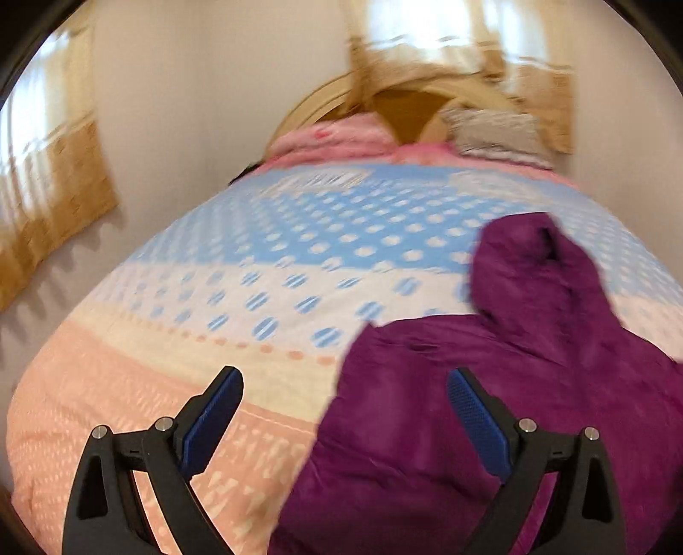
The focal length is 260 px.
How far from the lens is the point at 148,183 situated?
48.04 inches

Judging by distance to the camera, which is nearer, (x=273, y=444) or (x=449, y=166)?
(x=273, y=444)

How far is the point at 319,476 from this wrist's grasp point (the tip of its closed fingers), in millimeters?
79

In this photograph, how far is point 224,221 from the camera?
0.63m

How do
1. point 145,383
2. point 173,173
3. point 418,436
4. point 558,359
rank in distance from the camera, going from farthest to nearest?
point 173,173
point 145,383
point 558,359
point 418,436

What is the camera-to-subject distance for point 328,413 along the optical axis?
166 millimetres

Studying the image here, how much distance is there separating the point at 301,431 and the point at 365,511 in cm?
9.3

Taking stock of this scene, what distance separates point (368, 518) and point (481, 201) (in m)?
0.65

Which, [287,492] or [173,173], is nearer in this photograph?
[287,492]

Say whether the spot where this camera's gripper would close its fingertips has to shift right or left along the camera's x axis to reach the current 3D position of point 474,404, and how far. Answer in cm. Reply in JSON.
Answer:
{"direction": "right", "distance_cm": 4.6}

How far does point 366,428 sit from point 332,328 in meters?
0.14

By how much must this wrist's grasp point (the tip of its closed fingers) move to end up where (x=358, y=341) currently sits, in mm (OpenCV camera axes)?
(13, 8, 103)

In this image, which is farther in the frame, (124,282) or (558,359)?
(124,282)

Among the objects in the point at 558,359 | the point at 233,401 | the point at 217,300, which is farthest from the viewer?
the point at 217,300

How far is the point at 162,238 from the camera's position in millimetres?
615

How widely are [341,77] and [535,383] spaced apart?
1698 mm

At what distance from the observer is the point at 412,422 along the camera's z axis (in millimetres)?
160

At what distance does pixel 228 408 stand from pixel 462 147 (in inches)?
53.33

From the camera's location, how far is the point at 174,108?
3.932 ft

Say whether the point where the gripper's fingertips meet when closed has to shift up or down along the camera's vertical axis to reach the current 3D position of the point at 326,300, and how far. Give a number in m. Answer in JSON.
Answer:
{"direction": "up", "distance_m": 0.027}

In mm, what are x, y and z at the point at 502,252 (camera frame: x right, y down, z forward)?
(207, -54, 296)

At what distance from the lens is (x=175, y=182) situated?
4.724ft

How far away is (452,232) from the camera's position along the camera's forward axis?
0.43 m

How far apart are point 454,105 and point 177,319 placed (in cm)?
159.4

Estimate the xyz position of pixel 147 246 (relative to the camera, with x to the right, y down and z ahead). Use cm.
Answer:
(-56.6, -13.8, 59.2)

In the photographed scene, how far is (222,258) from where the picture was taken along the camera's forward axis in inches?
17.60

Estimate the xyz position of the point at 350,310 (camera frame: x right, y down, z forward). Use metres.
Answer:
(0.008, 0.019, 0.302)
